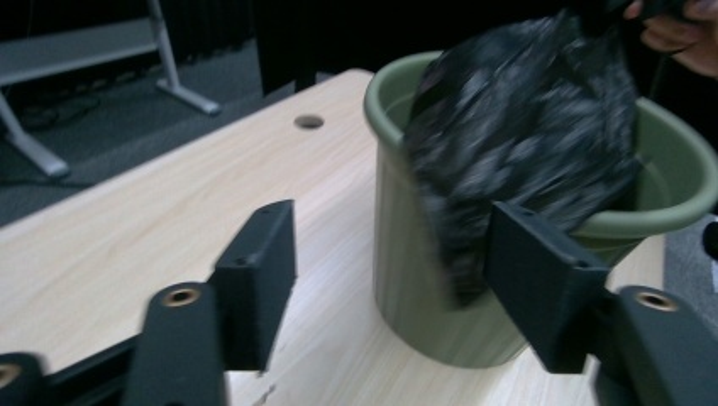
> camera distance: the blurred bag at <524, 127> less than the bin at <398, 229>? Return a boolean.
true
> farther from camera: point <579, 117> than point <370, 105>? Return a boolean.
false
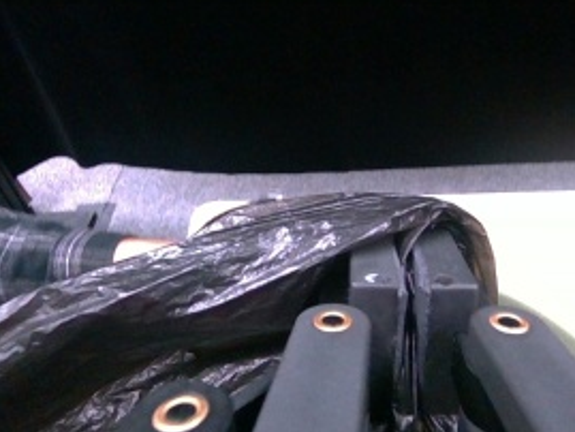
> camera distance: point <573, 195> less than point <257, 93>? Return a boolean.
true
